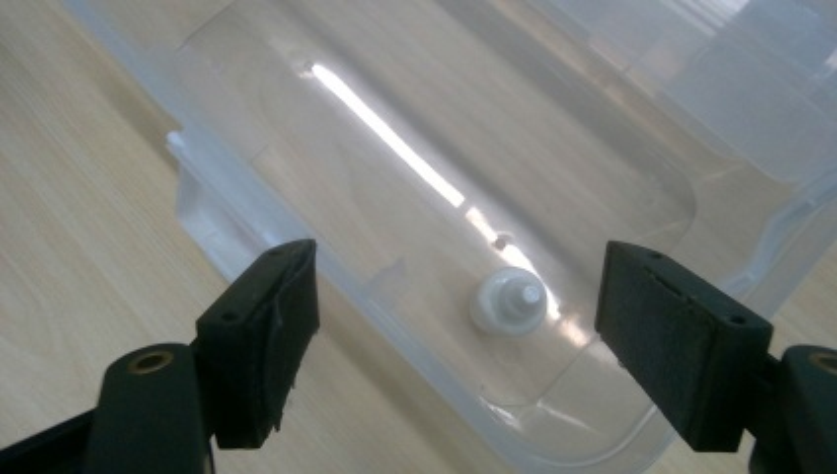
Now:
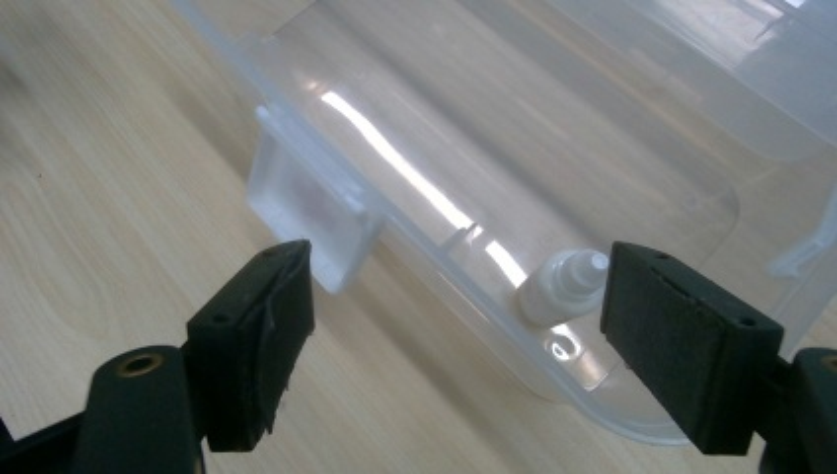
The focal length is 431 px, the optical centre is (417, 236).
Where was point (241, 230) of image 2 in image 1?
[186, 238]
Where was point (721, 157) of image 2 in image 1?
[681, 152]
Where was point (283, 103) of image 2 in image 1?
[197, 130]
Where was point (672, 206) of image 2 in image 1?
[628, 206]
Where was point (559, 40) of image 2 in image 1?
[519, 24]
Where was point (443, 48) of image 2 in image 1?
[395, 35]
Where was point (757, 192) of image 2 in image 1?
[714, 190]
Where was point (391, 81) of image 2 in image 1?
[341, 73]
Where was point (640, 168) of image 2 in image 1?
[598, 166]
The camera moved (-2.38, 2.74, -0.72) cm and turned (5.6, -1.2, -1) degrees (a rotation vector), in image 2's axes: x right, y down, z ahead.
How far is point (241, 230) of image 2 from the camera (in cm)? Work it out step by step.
Same point in image 1: (186, 238)
Lens distortion: small
Without the rotation = (186, 238) rotated by (-5.6, 1.2, 1) degrees = (196, 276)
Shift in y = 276 - 230 = 46 px
Pixels from centre = 276 - 236 = 40 px
Depth = (focal length * move down - pixels from centre * move ahead) / shift = (431 * 2.74 - 40 * (-0.72)) / 46 = (1180.94 - (-28.8)) / 46 = 1209.74 / 46 = 26.3 cm
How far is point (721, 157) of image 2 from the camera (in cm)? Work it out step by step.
Same point in image 1: (681, 152)
Lens distortion: small
Without the rotation = (681, 152) rotated by (-5.6, 1.2, 1) degrees = (691, 199)
Shift in y = 199 - 157 = 42 px
Pixels from centre = 199 - 236 = -37 px
Depth = (focal length * move down - pixels from centre * move ahead) / shift = (431 * 2.74 - (-37) * (-0.72)) / 42 = (1180.94 - 26.64) / 42 = 1154.3 / 42 = 27.5 cm
